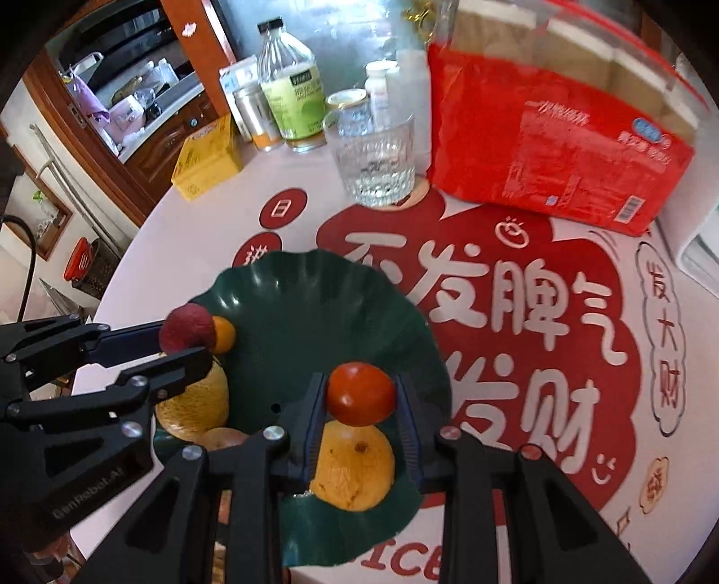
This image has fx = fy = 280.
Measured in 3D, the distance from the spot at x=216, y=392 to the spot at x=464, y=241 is 9.2 inches.
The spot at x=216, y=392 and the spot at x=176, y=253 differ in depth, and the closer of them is the spot at x=216, y=392.
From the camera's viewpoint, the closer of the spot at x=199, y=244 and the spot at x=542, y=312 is the spot at x=542, y=312.
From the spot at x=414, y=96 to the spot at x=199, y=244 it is 11.6 inches.
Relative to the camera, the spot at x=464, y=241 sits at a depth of 8.9 inches.
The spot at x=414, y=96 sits 8.4 inches from the camera.
